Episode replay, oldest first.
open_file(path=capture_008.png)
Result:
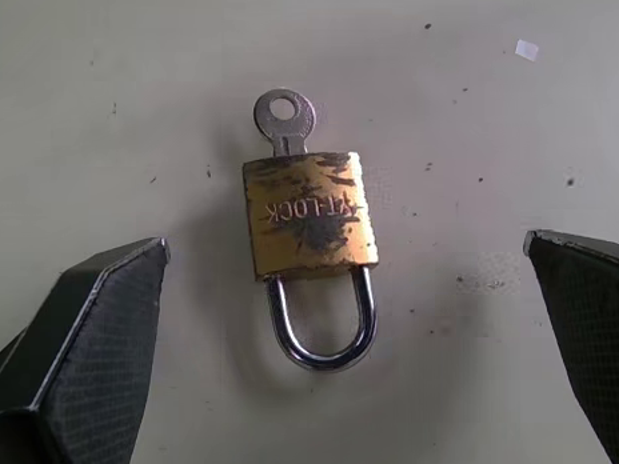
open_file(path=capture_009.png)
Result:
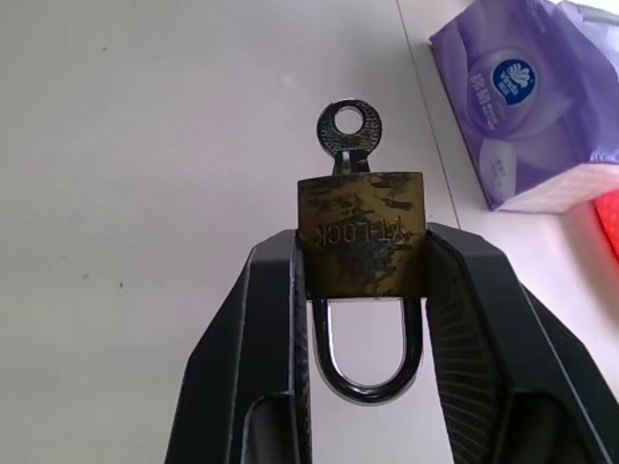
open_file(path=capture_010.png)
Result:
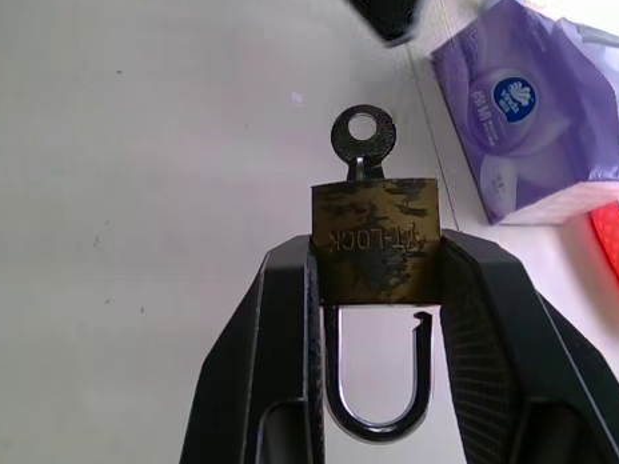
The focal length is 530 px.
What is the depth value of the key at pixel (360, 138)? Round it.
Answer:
11 centimetres.
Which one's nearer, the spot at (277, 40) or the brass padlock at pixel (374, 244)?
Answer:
The brass padlock at pixel (374, 244).
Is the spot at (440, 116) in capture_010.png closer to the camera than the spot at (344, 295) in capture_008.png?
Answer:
No.
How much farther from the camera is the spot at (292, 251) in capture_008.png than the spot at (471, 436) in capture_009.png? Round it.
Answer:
3 centimetres.
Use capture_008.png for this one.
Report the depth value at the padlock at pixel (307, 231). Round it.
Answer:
10 centimetres.
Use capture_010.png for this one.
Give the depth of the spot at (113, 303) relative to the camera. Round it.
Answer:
17 centimetres.
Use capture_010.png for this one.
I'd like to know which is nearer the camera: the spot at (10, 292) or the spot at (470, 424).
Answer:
The spot at (470, 424).
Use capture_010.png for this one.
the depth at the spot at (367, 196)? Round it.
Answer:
10 centimetres.
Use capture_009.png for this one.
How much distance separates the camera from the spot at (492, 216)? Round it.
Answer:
29 centimetres.
